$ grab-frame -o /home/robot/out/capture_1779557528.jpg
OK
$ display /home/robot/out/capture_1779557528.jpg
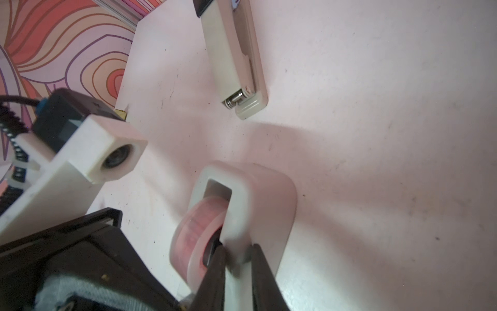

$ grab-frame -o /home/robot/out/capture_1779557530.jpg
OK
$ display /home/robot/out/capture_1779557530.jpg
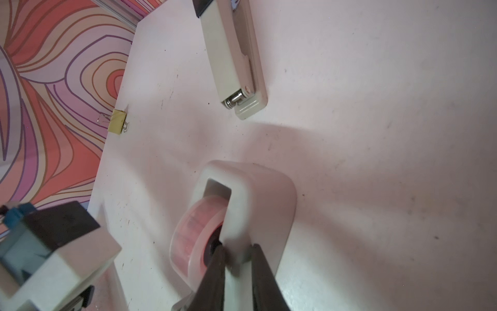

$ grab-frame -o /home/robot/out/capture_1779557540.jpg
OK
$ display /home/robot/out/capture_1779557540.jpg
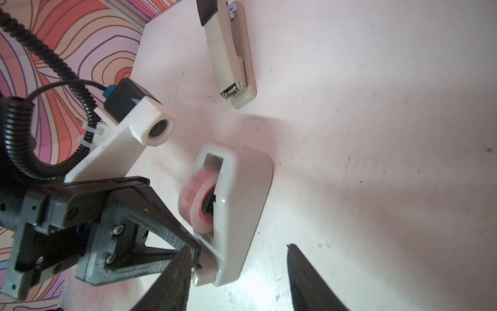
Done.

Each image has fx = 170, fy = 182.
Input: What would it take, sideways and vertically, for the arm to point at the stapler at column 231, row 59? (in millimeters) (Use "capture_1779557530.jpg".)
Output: left by 10mm / up by 89mm
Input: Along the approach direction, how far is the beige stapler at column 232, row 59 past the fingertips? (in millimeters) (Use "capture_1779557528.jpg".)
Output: around 97mm
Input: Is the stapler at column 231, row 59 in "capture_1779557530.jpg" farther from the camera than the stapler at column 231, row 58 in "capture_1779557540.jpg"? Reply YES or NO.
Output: NO
